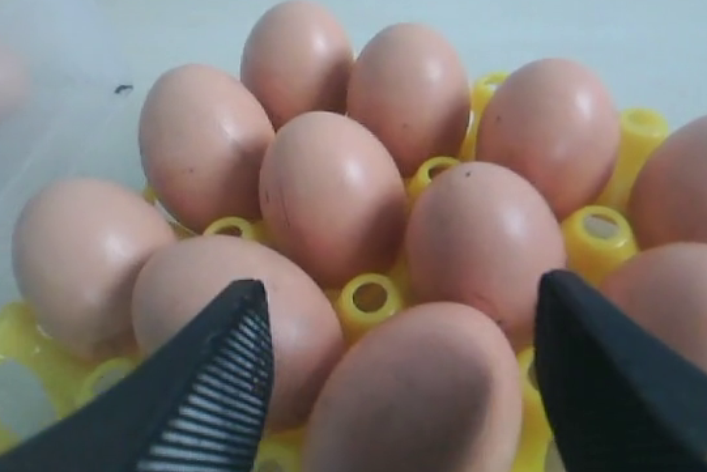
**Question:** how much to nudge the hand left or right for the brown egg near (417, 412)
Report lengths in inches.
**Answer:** Right by 0.1 inches

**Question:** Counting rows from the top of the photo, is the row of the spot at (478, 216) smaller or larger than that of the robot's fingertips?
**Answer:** Smaller

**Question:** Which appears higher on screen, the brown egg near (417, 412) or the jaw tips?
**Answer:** The jaw tips

